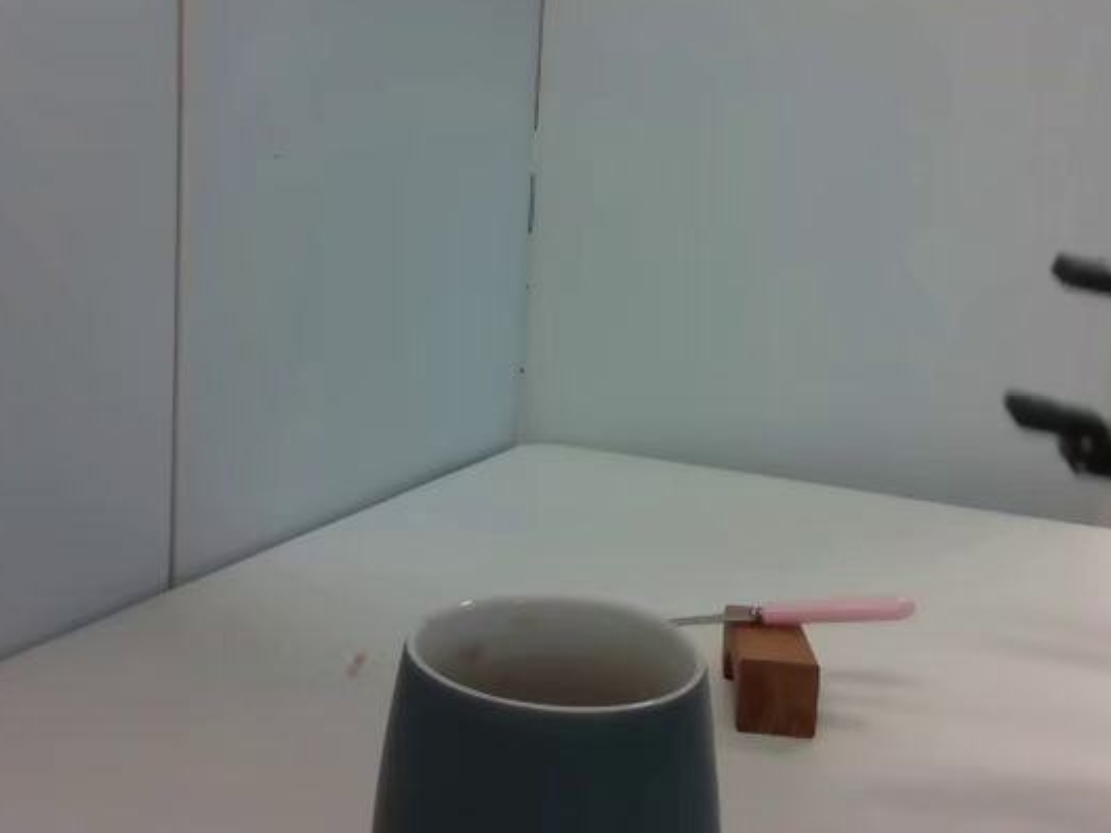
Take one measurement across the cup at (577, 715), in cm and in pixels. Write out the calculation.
Physical span ≈ 8.0 cm
Endpoints: (392, 715), (710, 715)
Span in pixels = 710 − 392 = 318 px
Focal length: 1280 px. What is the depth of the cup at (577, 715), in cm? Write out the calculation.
Distance = focal length × physical span / span in pixels = 1280 × 8.0 / 318 = 32.2 cm
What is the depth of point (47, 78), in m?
0.519
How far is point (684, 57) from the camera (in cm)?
89.0
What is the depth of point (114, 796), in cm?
42.9
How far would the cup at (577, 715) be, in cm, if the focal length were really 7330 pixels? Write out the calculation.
Distance = focal length × physical span / span in pixels = 7330 × 8.0 / 318 = 184.4 cm
